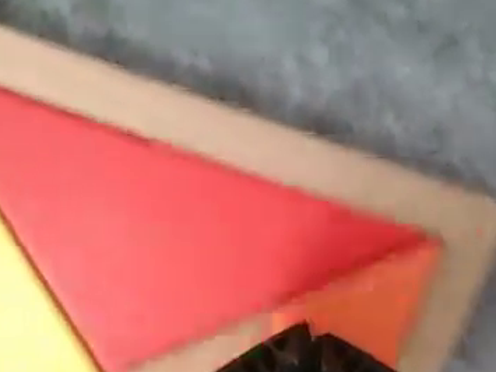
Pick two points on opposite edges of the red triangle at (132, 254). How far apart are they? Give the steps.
Physical span ≈ 4.6 cm
Endpoints: (96, 360), (169, 147)
Span in pixels = √((169 − 96)² + (360 − 147)²) = 225 px
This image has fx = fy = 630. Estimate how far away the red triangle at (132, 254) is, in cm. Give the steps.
Distance = focal length × physical span ÷ span in pixels = 630 × 4.6 ÷ 225 = 12.9 cm
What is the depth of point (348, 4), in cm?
12.1
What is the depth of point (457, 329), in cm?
12.8
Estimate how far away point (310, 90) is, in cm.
12.5
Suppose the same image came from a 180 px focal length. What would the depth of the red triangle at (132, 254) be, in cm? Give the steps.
Distance = focal length × physical span ÷ span in pixels = 180 × 4.6 ÷ 225 = 3.7 cm
